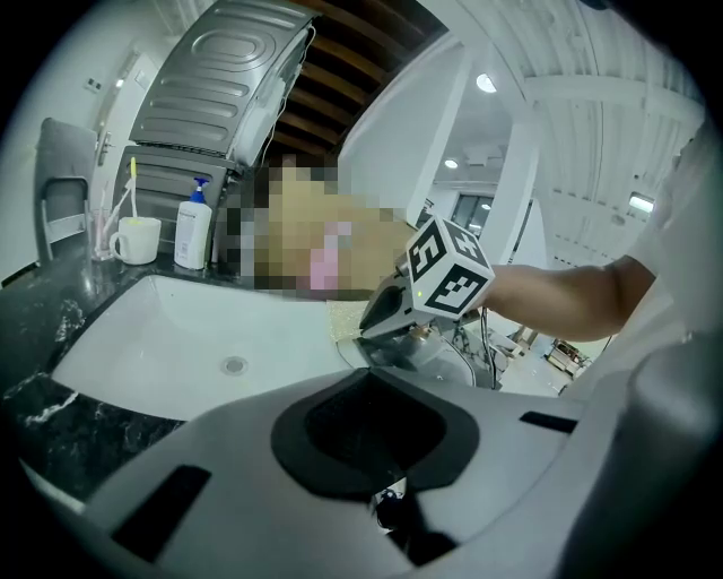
In this image, the depth of point column 445, row 247 is roughly 14 cm.
Between point column 206, row 318 and point column 458, row 201, the object deeper in the scene is point column 458, row 201.
Straight-line distance, point column 521, row 238 to point column 458, row 201: 288 cm.
Along the camera's viewing axis, point column 416, row 276 is 18 cm out.
In this image, point column 521, row 238 is behind point column 384, row 239 by roughly 368 cm.
The z-distance from the camera to point column 505, row 371 is 61 cm.
